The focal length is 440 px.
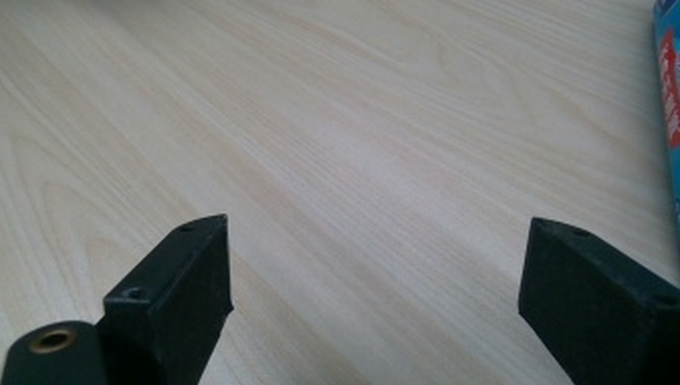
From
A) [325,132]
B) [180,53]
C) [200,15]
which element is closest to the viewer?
[325,132]

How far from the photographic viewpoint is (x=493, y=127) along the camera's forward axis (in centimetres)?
18.9

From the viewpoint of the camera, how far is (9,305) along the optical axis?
0.15 metres

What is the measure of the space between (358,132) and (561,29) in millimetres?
125

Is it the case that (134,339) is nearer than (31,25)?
Yes

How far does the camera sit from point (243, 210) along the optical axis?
170 mm

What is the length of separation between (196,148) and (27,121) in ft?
0.30

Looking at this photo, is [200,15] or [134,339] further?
[200,15]

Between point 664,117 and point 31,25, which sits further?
point 31,25

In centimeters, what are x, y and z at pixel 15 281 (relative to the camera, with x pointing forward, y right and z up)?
(15.7, -11.9, -3.3)

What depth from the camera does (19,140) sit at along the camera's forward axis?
203 mm

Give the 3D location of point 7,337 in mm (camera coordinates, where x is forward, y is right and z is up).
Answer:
(144, -113, -49)

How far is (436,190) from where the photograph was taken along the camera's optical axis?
171 mm

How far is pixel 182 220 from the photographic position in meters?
0.17

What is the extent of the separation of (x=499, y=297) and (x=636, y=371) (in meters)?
0.08

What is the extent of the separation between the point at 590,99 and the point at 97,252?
0.21 m

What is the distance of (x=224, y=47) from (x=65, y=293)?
0.15 metres

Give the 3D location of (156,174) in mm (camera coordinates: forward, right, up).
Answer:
(184, -78, 8)

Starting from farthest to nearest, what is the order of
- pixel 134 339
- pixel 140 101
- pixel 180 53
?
1. pixel 180 53
2. pixel 140 101
3. pixel 134 339

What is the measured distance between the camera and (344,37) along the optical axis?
0.24 metres

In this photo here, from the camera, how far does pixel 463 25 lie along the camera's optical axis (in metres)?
0.24

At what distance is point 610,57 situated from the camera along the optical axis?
0.695ft

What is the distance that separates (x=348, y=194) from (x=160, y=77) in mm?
125
